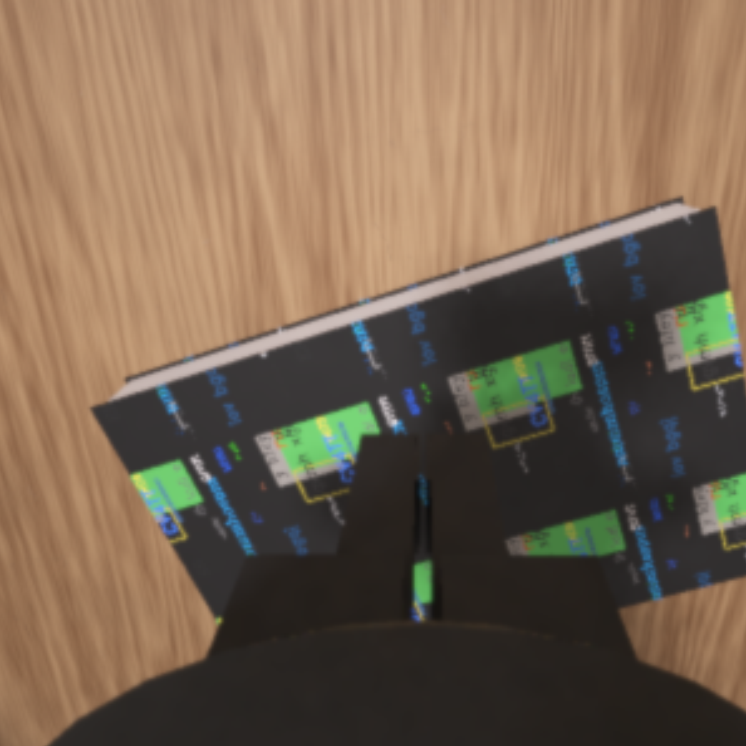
How far away from the fingertips is the book?
7.0 cm.
Suppose you drive the end effector forward by 20 cm. Would you still come up short of the spot at column 684, row 651? (yes/no)
No.
Determine the lateral and vertical displacement of the end effector required to align it with the spot at column 684, row 651 in the gripper's frame.
Right 11.3 cm, then down 15.3 cm.
